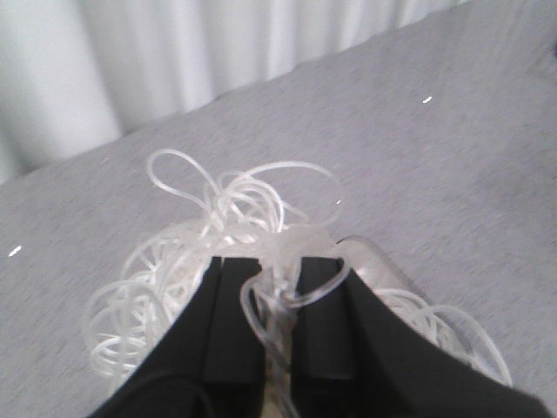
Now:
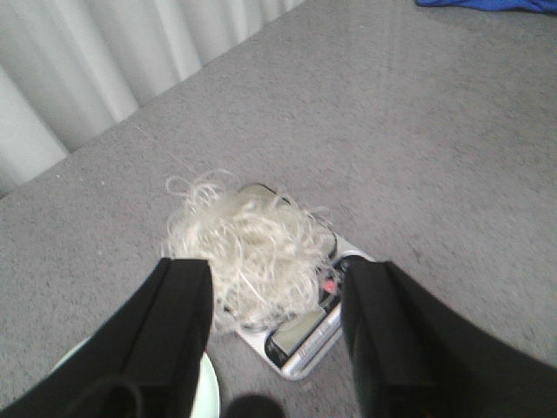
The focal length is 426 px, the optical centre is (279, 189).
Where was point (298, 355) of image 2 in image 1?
out of view
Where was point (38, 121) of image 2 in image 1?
[103, 93]
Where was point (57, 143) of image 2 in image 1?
[115, 123]
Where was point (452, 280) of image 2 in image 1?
out of view
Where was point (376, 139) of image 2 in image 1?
[512, 215]
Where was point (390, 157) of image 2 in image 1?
[532, 243]
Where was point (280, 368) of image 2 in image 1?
out of view
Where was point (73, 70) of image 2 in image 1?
[158, 42]
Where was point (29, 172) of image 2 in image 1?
[73, 150]
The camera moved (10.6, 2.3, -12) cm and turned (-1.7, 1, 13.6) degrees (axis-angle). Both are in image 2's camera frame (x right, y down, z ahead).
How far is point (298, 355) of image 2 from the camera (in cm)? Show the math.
Match in image 1: out of view, so can't triangulate
Depth ≈ 39.2 cm
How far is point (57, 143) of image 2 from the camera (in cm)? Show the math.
Match in image 1: (115, 123)
Lens distortion: small
Without the rotation = (115, 123) rotated by (1.7, -1, -13.6) degrees = (93, 151)
Disparity in x = 93 - 57 = 36 px
Pixels from centre = 93 - 279 = -186 px
Depth = (focal length · move right - pixels from centre · move ahead) / disparity = (426 · 10.6 - (-186) · (-12)) / 36 = (4515.6 - 2232) / 36 = 2283.6 / 36 = 63.4 cm
